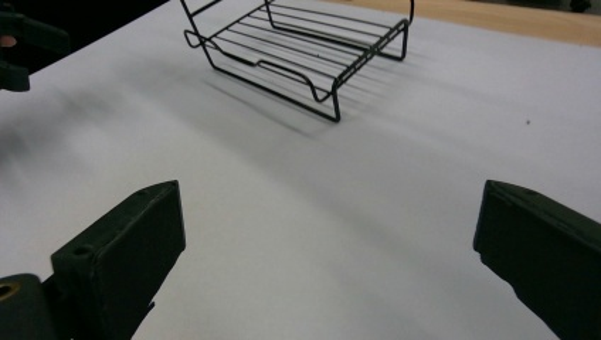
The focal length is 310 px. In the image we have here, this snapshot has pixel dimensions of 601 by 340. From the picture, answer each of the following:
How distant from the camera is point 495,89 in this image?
26.1cm

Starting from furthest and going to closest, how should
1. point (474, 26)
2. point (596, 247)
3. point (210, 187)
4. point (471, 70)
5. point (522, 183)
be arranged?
point (474, 26), point (471, 70), point (210, 187), point (522, 183), point (596, 247)

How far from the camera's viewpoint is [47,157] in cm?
32.9

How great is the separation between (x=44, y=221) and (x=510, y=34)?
0.473 meters

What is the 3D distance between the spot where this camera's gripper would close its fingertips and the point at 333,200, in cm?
11.1

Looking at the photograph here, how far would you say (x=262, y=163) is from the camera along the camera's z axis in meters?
0.259

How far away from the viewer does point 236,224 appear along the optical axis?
225mm

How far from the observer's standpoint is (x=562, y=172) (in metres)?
0.200

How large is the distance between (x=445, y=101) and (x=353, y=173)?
0.109 metres

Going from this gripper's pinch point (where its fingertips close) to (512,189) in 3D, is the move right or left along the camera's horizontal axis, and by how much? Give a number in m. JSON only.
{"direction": "right", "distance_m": 0.047}

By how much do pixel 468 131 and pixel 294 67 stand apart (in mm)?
194

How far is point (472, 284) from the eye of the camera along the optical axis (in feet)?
0.553

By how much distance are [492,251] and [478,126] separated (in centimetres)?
18.4

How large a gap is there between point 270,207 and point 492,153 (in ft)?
0.543

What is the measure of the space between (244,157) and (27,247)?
0.191 m

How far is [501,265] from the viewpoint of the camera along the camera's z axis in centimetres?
8.3

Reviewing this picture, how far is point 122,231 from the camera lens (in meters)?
0.065

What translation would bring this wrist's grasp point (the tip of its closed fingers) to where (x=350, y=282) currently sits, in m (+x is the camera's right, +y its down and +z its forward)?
(0.021, 0.060, 0.070)

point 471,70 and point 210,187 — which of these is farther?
point 471,70

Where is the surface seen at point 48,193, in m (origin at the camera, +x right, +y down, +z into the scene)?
(-0.238, 0.022, 0.289)

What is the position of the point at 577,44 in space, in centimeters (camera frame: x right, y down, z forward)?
(25.1, -11.3, 27.8)

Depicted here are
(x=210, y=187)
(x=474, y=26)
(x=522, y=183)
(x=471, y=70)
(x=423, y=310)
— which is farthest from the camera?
(x=474, y=26)

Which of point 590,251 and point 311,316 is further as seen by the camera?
point 311,316

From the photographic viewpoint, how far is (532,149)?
215 millimetres

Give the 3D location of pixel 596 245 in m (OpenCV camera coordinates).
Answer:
(0.058, 0.015, 0.060)

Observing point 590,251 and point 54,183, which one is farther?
point 54,183

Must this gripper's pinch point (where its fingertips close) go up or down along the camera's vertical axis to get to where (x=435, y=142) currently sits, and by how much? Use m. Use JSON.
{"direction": "up", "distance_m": 0.028}
